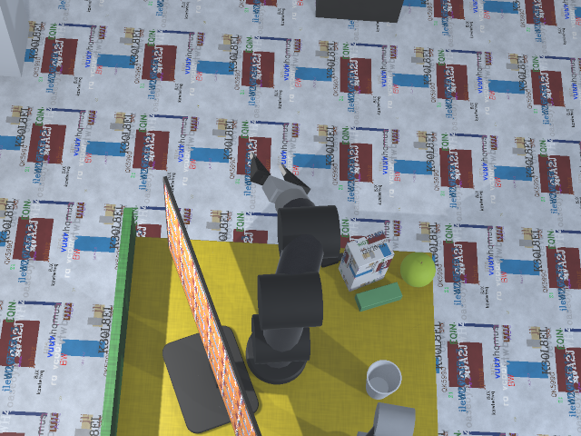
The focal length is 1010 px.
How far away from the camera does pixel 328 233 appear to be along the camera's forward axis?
6.700ft

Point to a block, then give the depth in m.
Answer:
[378,296], 2.380 m

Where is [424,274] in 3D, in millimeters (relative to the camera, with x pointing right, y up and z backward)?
(314, -133, -2368)

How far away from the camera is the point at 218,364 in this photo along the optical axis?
200.0cm

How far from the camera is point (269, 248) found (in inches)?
96.06

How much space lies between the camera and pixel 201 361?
2.301 metres

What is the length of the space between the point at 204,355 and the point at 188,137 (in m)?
1.346

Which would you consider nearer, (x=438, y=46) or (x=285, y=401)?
(x=285, y=401)

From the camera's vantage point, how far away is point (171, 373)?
2.283 metres

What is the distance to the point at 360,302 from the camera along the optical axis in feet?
7.777

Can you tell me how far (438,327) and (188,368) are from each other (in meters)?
1.229

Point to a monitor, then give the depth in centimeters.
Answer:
[192,353], 230.6 centimeters

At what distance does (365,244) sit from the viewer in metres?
2.290

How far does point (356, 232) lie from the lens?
3.408 m

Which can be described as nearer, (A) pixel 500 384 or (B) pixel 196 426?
(B) pixel 196 426

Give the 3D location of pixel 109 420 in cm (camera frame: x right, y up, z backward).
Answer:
(-37.7, -42.0, -210.0)

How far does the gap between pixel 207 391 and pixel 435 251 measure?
1.345 meters

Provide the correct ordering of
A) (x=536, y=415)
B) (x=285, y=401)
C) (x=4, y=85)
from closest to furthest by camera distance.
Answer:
(x=285, y=401), (x=536, y=415), (x=4, y=85)

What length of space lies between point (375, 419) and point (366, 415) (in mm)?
420
